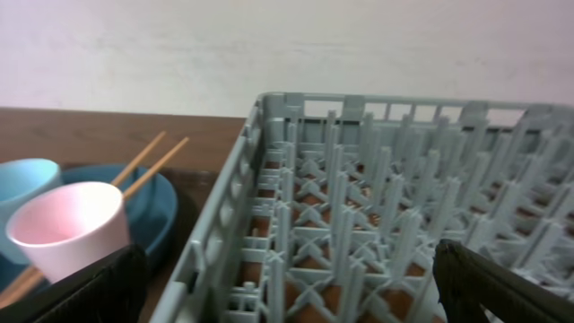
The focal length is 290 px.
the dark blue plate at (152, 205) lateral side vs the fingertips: left
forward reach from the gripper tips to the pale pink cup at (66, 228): 13.1 centimeters
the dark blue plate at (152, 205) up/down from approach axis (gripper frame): down 12.1 centimeters
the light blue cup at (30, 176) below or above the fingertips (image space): above
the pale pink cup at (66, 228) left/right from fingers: left 19.1 centimeters
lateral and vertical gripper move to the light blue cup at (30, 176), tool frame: left 25.3 centimeters / down 6.2 centimeters
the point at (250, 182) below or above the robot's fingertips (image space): above
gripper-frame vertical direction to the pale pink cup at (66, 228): down
